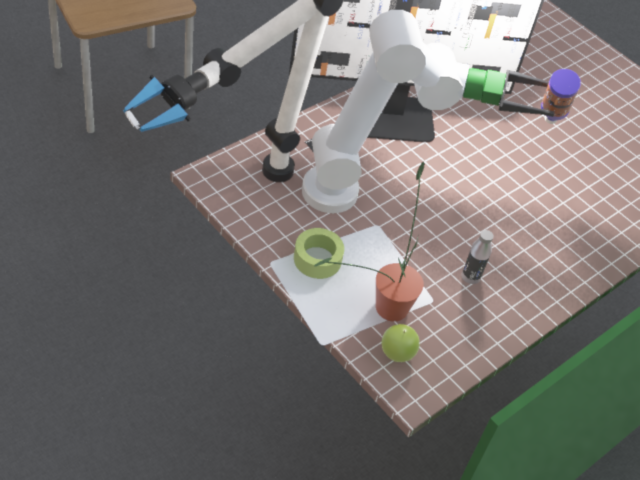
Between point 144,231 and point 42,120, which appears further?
point 42,120

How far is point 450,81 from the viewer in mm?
2307

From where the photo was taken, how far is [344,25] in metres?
2.463

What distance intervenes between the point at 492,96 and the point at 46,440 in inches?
62.31

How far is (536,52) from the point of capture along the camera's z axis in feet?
9.757

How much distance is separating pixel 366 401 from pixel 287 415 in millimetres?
251

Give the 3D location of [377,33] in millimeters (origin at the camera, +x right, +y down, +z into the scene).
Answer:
(123, -442, 2140)

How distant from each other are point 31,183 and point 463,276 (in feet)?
5.787

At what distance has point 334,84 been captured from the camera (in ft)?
13.150

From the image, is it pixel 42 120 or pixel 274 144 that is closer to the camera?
pixel 274 144

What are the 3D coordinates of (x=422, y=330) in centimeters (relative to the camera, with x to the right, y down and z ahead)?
(23.2, 20.5, 226.3)

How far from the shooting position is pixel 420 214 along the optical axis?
2493mm

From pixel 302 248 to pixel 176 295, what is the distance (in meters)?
1.037

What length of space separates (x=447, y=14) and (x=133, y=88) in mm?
1745

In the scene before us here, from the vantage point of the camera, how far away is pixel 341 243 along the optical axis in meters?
2.336

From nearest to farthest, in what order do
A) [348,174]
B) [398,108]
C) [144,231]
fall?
1. [348,174]
2. [398,108]
3. [144,231]

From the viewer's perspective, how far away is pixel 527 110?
2.325 meters

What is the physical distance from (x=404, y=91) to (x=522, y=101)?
15.40 inches

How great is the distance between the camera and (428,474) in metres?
2.938

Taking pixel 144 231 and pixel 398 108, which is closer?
pixel 398 108

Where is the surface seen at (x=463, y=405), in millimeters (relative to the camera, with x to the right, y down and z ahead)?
(446, 514, 3106)

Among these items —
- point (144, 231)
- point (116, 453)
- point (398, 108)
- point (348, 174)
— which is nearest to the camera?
point (348, 174)

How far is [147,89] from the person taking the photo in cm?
211.7
